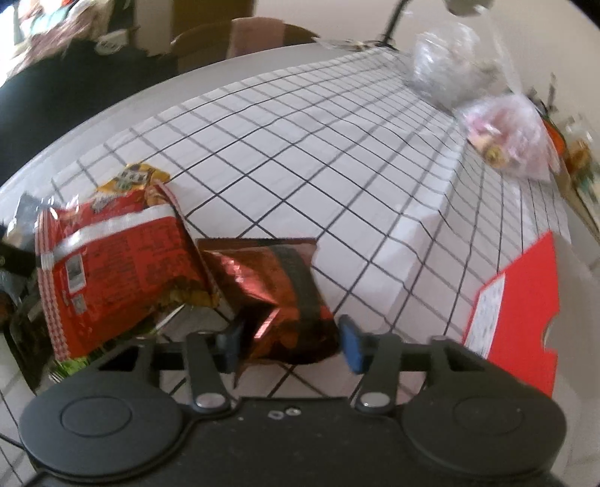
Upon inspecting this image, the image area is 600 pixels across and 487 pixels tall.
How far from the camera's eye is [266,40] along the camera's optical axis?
2.018ft

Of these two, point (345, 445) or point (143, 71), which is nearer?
point (345, 445)

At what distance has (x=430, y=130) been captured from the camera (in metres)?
0.413

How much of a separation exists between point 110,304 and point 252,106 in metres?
0.308

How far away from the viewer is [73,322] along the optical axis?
0.362 feet

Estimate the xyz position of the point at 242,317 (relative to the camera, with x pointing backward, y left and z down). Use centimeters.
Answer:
(-13.0, 2.5, 3.0)

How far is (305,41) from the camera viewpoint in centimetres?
63.1

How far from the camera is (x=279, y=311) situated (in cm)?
12.5

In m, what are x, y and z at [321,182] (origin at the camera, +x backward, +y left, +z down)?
(-0.271, -0.026, -0.072)

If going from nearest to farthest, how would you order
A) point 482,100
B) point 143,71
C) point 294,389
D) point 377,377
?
1. point 377,377
2. point 294,389
3. point 482,100
4. point 143,71

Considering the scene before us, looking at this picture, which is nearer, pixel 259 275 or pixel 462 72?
pixel 259 275

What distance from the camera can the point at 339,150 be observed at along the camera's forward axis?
309 millimetres

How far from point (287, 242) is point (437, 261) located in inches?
6.70

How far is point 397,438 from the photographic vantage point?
44 millimetres

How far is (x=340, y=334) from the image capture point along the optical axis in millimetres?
121

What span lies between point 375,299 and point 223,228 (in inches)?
5.21

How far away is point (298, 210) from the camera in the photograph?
0.802 ft

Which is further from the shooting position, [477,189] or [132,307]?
[477,189]

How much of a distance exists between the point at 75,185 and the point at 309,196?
239mm

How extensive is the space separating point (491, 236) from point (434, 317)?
0.172m

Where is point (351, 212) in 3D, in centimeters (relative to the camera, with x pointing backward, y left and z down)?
(-25.7, -5.3, -4.0)

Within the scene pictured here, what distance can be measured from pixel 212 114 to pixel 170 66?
1.381ft

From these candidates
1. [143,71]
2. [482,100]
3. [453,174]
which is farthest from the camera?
[143,71]
